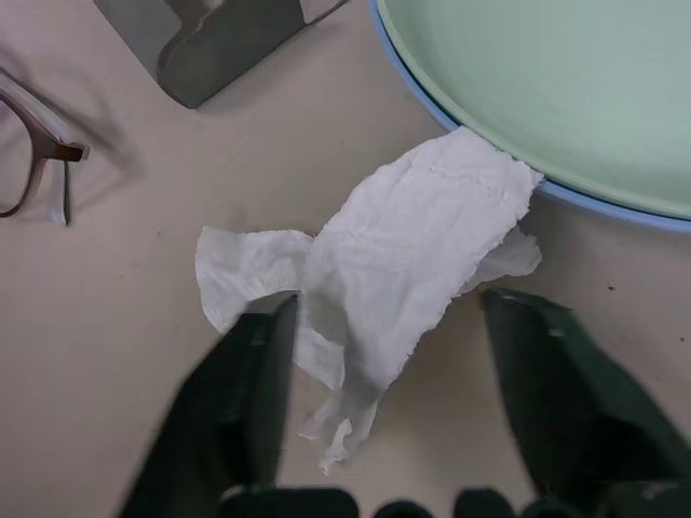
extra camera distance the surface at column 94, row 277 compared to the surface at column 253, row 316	6 cm
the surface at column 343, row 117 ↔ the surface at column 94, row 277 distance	10 cm
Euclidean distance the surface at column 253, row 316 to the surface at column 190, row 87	10 cm
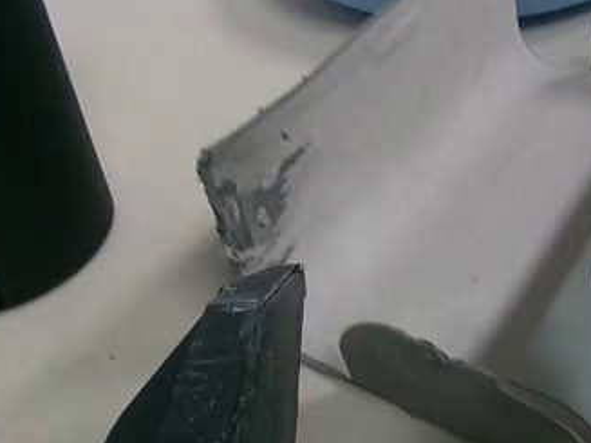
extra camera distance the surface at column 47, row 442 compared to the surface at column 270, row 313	7 cm
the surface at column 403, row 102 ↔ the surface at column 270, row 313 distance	13 cm
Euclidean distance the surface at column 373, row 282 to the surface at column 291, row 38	14 cm
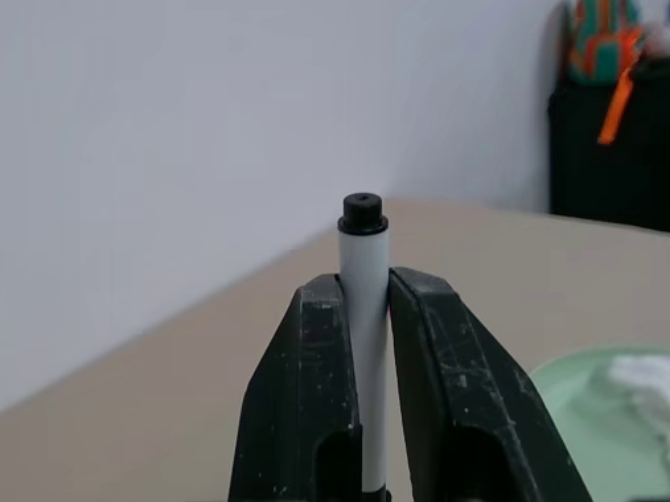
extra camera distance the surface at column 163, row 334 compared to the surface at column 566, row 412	18 cm
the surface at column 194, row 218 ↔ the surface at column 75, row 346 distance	20 cm
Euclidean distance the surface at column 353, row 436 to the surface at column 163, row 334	56 cm
